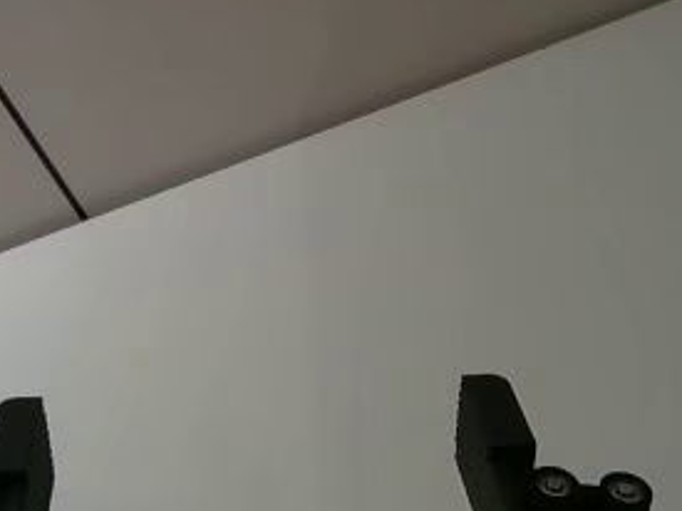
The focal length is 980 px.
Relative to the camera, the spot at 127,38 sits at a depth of 48.6 centimetres.
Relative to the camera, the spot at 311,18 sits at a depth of 49.1 centimetres.
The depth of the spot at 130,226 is 52.2 centimetres.
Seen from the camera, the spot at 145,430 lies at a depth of 41.5 centimetres.
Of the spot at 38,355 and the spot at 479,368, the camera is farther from the spot at 38,355.
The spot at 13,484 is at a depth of 14.8 centimetres.
